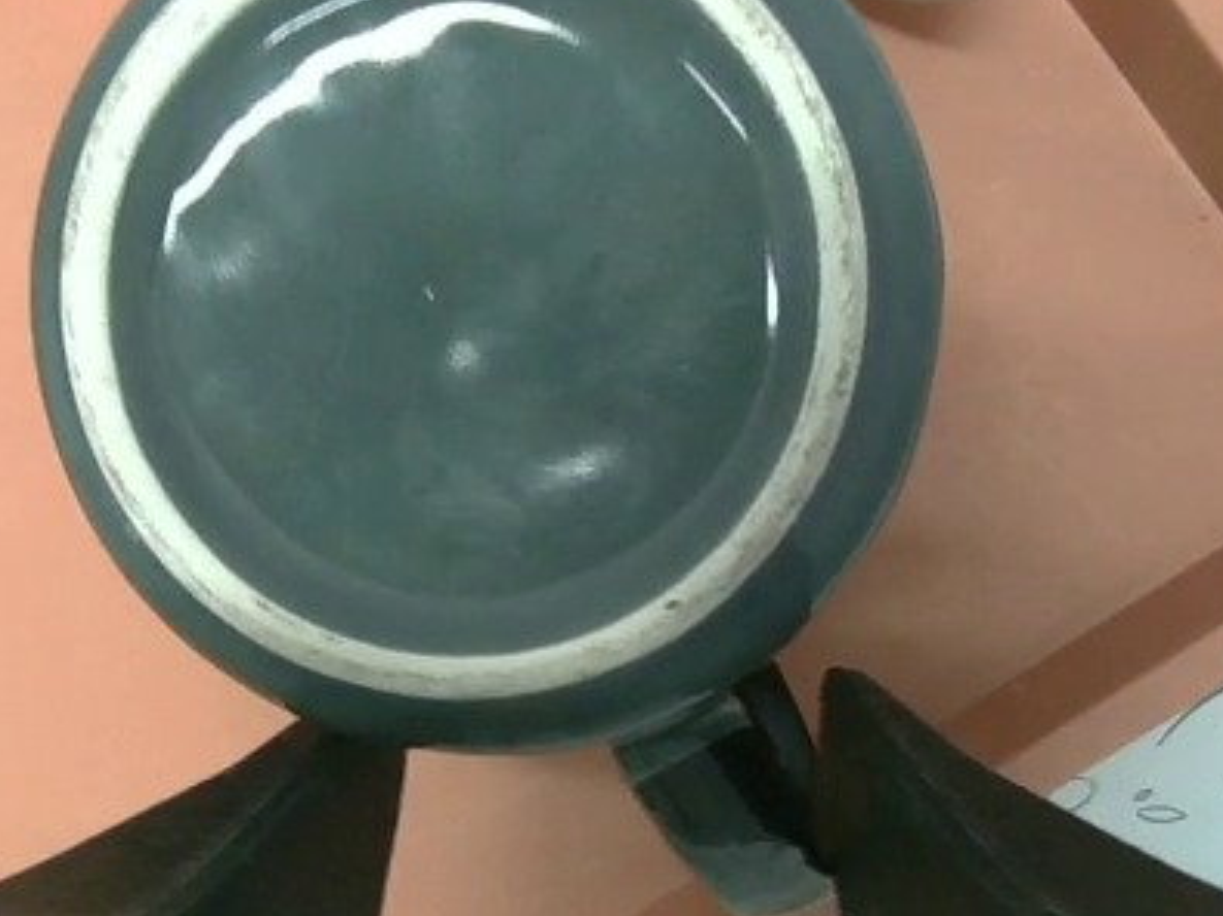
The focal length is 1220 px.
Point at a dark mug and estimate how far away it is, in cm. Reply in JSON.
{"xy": [490, 246], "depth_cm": 10.0}
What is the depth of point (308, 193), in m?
0.101
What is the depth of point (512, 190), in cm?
10.0
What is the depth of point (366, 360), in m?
0.102
